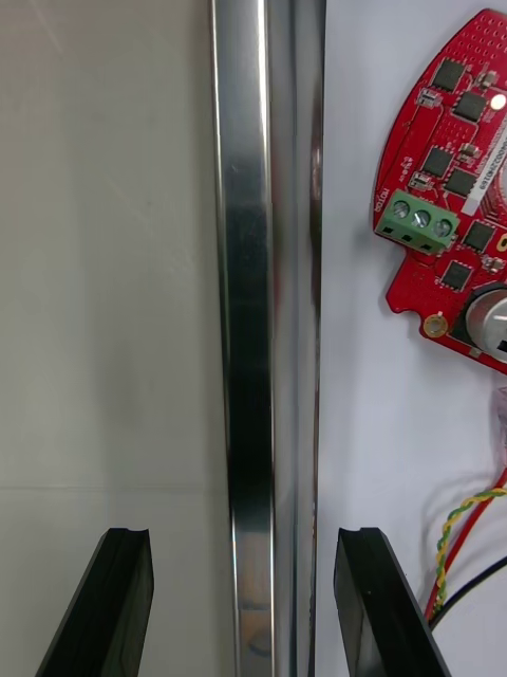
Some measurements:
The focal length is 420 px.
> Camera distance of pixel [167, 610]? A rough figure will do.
15 cm
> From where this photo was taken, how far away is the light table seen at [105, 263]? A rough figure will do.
12 cm
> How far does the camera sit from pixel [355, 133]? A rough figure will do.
10 cm
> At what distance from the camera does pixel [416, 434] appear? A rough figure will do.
12 cm
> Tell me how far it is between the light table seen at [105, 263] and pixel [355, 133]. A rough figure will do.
7 cm
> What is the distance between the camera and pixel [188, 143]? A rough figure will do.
11 cm
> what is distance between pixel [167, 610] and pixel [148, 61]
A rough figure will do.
17 cm
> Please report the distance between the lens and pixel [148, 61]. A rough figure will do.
10 cm
